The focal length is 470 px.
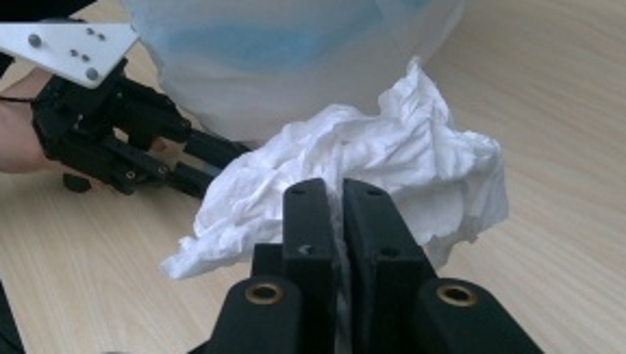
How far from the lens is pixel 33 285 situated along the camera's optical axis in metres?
0.345

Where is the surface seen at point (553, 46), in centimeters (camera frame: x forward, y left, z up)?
(41.3, -20.3, 11.1)

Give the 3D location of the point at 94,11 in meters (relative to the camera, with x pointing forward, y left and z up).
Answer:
(0.584, 0.277, 0.210)

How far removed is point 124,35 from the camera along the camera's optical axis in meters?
0.289

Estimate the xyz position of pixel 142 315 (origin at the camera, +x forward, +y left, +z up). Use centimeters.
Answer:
(31.7, 11.7, -9.6)

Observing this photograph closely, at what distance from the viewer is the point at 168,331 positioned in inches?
12.09

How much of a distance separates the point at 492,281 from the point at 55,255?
12.57 inches

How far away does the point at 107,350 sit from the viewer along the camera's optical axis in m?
0.305

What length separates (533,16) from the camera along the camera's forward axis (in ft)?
1.452

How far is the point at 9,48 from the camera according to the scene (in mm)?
250

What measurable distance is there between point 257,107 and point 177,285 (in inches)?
5.86

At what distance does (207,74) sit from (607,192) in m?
0.267

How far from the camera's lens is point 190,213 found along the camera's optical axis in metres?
0.365

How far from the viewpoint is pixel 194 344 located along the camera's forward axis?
299mm

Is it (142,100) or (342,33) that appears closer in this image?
(342,33)

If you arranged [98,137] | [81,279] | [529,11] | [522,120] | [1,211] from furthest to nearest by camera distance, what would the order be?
[529,11]
[1,211]
[522,120]
[81,279]
[98,137]

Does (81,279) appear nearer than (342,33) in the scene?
No

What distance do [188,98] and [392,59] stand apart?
0.118m

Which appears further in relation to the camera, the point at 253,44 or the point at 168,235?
the point at 168,235

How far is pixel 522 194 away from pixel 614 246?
0.198 ft

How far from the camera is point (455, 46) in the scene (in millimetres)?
434

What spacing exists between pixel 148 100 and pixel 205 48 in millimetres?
133

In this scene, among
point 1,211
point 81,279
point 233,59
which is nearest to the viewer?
point 233,59
